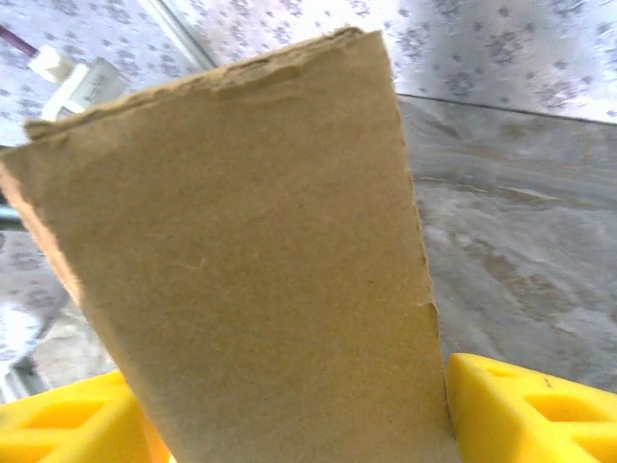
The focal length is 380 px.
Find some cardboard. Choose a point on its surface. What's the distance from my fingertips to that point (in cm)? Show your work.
Where the fingertips would meet: pixel (314, 374), depth ≈ 9.3 cm
Cardboard: pixel (224, 216), depth ≈ 5.2 cm
Forward = object depth − fingertip depth = 5.2 − 9.3 = -4.1 cm
Right of the fingertips ≈ -1.3 cm
Down from the fingertips ≈ -3.8 cm
Distance = √(forward² + right² + down²) = √((-4.1)² + (-1.3)² + (-3.8)²) = 5.7 cm
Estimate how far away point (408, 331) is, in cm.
6.9
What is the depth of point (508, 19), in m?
0.390
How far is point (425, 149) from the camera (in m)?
0.527
